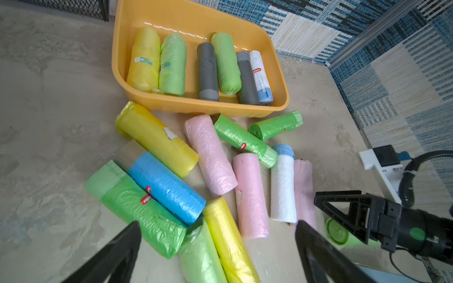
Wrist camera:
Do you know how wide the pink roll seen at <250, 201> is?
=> approximately 48 mm
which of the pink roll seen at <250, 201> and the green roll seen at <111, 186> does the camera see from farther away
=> the pink roll
